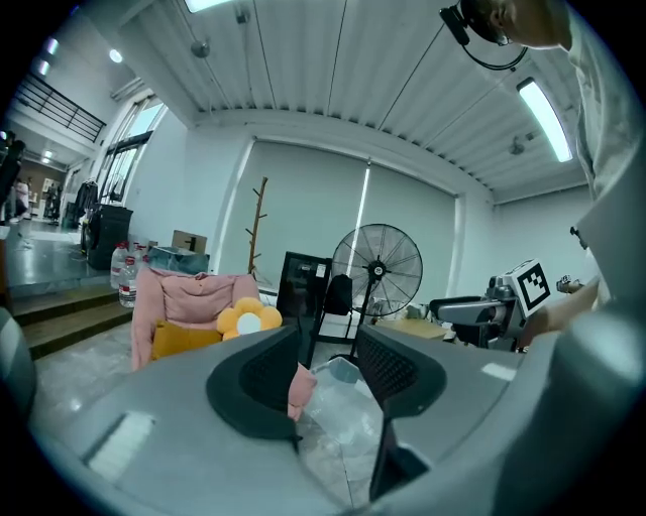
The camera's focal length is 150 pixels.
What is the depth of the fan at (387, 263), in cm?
125.3
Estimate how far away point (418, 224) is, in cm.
200.1
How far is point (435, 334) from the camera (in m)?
1.331
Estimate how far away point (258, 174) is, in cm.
181.0
